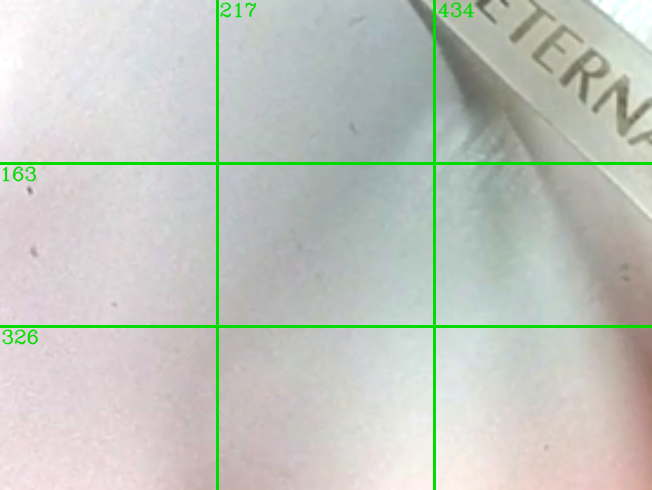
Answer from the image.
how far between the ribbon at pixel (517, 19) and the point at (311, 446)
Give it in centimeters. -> 9.7 cm
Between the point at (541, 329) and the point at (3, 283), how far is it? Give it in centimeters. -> 11.7 cm
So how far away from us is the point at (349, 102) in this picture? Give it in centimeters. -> 12.8 cm
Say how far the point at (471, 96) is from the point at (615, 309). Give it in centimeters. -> 5.3 cm
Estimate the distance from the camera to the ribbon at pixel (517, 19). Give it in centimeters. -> 12.4 cm
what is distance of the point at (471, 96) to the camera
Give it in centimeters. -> 12.5 cm
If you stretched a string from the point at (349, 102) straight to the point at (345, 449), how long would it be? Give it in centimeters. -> 7.0 cm
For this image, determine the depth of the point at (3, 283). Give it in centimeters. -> 13.6 cm
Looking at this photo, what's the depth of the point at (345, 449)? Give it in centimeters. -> 12.9 cm
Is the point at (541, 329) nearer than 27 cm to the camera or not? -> yes
